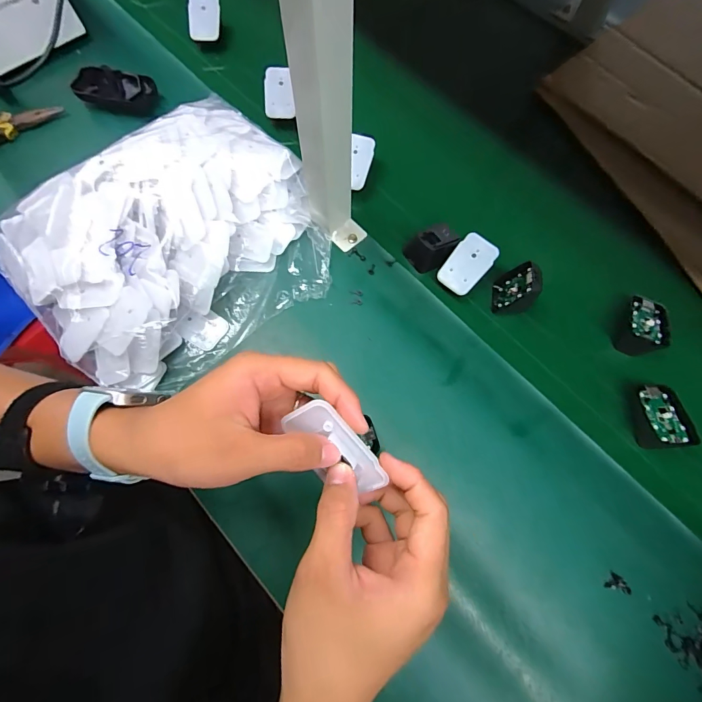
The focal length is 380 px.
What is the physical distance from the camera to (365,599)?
0.192 m

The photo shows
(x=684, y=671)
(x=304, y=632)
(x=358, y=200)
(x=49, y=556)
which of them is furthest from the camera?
(x=358, y=200)

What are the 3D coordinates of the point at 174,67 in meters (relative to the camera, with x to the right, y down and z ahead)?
(-0.267, -0.429, 0.579)

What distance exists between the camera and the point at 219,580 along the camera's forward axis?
36.2 centimetres

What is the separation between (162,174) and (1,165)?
0.950 feet

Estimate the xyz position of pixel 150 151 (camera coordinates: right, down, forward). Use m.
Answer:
(-0.227, -0.225, 0.432)

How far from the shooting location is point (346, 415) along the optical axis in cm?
22.5

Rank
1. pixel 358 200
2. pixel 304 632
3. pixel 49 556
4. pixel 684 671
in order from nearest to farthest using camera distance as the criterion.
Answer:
pixel 304 632, pixel 49 556, pixel 684 671, pixel 358 200

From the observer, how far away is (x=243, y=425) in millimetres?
215

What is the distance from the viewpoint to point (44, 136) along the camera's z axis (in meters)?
0.542

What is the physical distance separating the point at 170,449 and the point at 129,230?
0.326 meters

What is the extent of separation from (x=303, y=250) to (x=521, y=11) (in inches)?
23.28

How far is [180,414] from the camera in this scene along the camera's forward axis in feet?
0.703

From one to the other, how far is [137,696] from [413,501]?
0.200 metres

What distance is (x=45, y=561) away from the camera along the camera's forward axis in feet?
0.745

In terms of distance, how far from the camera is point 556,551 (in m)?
0.375

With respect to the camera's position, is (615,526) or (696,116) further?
(696,116)

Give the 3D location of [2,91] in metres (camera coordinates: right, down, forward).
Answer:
(-0.507, -0.377, 0.556)

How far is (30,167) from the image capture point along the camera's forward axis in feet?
1.769

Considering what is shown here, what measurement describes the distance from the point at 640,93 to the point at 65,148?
0.839 metres

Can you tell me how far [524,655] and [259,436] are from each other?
1.131 ft

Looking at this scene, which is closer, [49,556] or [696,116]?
[49,556]
